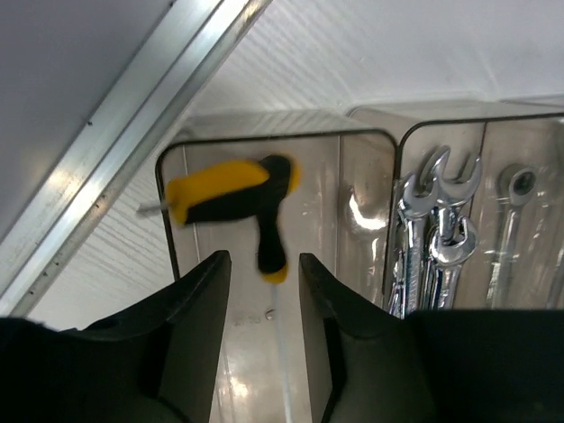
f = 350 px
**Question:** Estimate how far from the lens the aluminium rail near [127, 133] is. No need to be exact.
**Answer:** Around 158 mm

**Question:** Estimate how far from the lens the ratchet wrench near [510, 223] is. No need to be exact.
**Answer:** Around 204 mm

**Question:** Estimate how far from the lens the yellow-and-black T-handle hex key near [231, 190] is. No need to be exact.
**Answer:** Around 107 mm

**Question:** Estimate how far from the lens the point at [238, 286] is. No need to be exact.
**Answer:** Around 192 mm

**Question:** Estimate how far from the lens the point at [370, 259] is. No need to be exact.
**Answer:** Around 197 mm

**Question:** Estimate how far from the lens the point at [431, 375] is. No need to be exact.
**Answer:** Around 33 mm

